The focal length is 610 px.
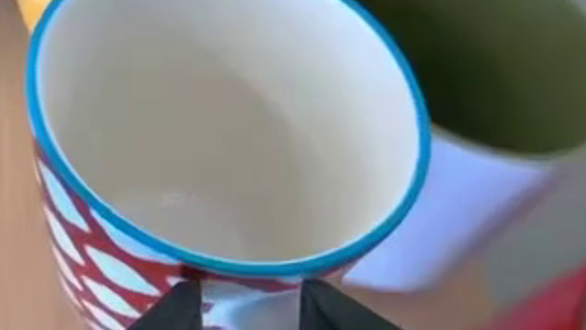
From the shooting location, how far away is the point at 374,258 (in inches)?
8.47

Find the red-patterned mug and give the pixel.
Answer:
(211,178)

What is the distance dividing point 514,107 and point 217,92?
111 millimetres

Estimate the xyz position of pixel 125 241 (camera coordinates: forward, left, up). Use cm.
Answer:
(10.4, 3.0, -1.4)

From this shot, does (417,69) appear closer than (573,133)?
No

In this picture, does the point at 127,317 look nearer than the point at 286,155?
Yes

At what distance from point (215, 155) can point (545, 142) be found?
0.358ft

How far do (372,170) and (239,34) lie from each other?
0.045 m

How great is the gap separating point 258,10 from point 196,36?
0.016 m

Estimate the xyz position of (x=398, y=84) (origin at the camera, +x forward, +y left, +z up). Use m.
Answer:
(0.138, -0.022, 0.017)

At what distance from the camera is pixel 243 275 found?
0.106 meters

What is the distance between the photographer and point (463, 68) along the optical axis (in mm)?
222

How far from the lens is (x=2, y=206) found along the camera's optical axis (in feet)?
0.669

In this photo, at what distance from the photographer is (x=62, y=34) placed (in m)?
0.120

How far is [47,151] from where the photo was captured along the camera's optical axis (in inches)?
4.18

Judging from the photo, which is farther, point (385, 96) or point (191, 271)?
point (385, 96)

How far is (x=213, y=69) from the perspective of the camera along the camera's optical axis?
15.0 centimetres

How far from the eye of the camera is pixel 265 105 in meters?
0.154
